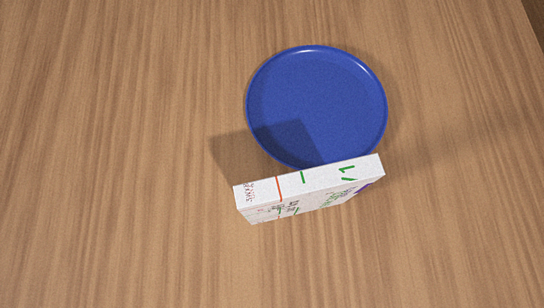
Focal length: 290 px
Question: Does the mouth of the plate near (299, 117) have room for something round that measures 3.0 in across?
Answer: yes

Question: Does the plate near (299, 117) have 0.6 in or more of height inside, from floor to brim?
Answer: no

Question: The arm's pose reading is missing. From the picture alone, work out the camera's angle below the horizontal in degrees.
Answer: 72 deg

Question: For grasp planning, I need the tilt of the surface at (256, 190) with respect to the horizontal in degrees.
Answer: 0 deg

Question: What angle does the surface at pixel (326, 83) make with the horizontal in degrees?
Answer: 0 deg

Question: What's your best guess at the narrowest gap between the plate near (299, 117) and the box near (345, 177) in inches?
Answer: 0.7 in

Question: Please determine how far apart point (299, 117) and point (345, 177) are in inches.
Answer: 6.3 in

